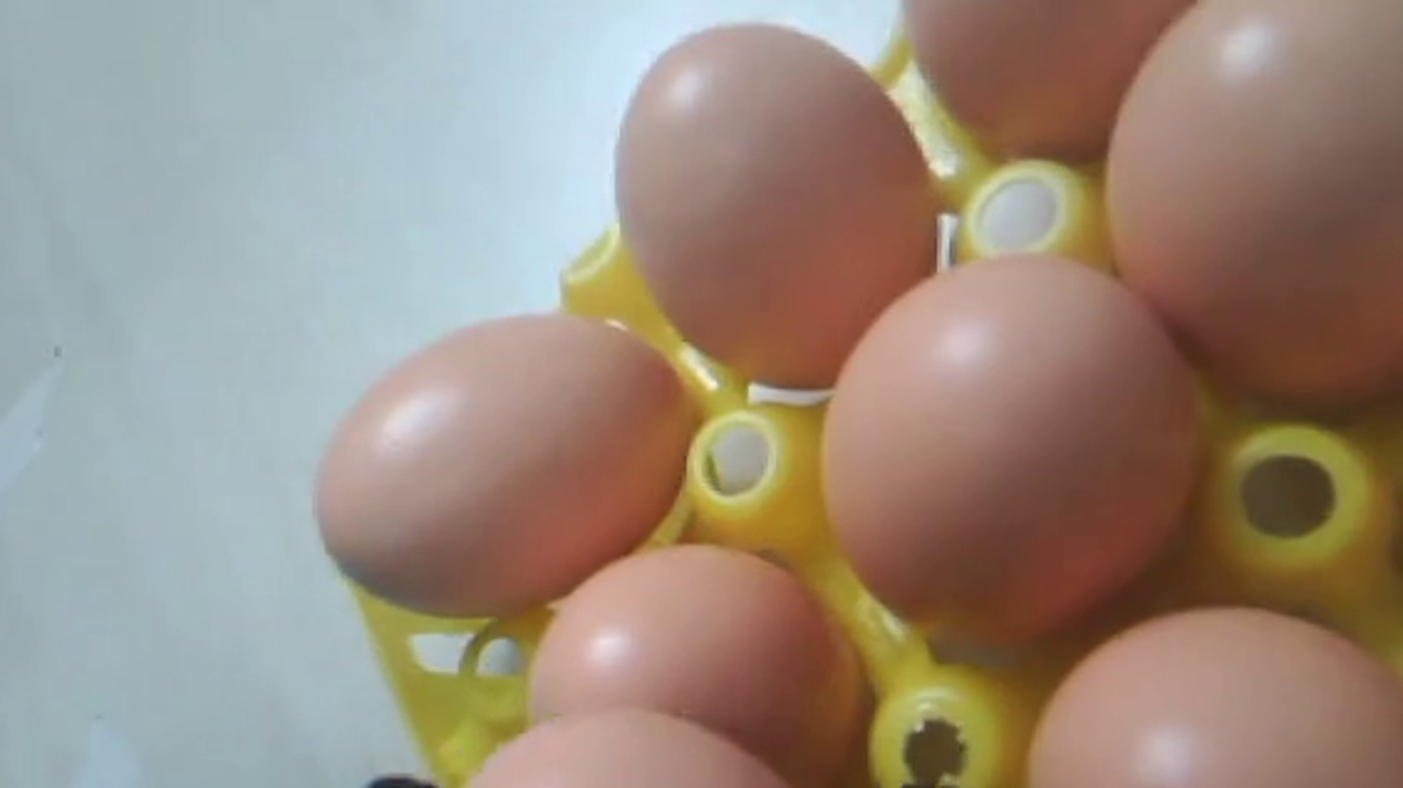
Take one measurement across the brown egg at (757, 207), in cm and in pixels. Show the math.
Real span ≈ 4.0 cm
Edge pixels: (665, 308), (874, 79)
Span in the image = √((874 - 665)² + (308 - 79)²) = 310 px
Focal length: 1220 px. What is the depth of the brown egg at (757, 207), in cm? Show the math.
Distance = focal length × real span / span in the image = 1220 × 4.0 / 310 = 15.7 cm
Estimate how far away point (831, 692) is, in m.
0.152
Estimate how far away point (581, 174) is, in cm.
25.8
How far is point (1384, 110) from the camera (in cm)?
12.2
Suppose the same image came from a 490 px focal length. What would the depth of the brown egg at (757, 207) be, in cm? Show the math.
Distance = focal length × real span / span in the image = 490 × 4.0 / 310 = 6.3 cm
